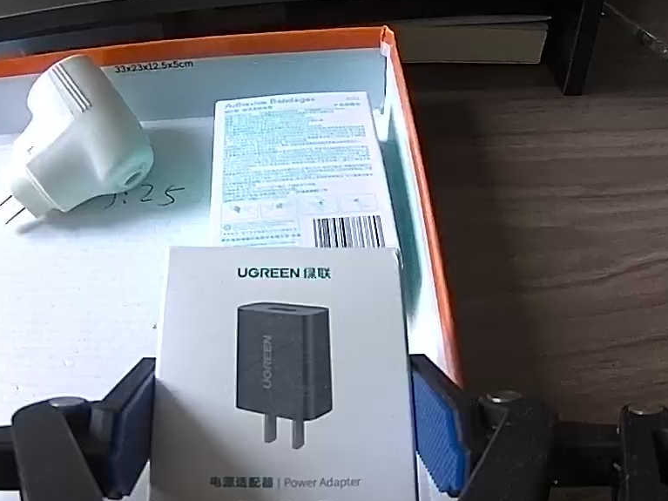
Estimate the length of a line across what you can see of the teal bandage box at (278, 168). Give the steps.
Actual size ≈ 6.9 cm
Endpoints: (213, 167), (385, 170)
Size in pixels = √((385 − 213)² + (170 − 167)²) = 172 px
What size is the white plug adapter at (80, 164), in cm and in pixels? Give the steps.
Actual size ≈ 6.3 cm
Endpoints: (66, 212), (106, 75)
Size in pixels = √((106 − 66)² + (212 − 75)²) = 143 px
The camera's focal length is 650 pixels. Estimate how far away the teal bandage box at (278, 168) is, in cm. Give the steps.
Depth = focal length × actual size ÷ size in pixels = 650 × 6.9 ÷ 172 = 26.1 cm
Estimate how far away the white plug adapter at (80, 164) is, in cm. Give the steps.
Depth = focal length × actual size ÷ size in pixels = 650 × 6.3 ÷ 143 = 28.6 cm
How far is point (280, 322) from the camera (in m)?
0.132
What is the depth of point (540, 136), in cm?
30.7
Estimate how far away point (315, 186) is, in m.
0.251
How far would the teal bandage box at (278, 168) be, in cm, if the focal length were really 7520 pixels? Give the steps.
Depth = focal length × actual size ÷ size in pixels = 7520 × 6.9 ÷ 172 = 301.7 cm
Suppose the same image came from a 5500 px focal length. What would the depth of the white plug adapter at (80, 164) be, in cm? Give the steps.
Depth = focal length × actual size ÷ size in pixels = 5500 × 6.3 ÷ 143 = 242.3 cm
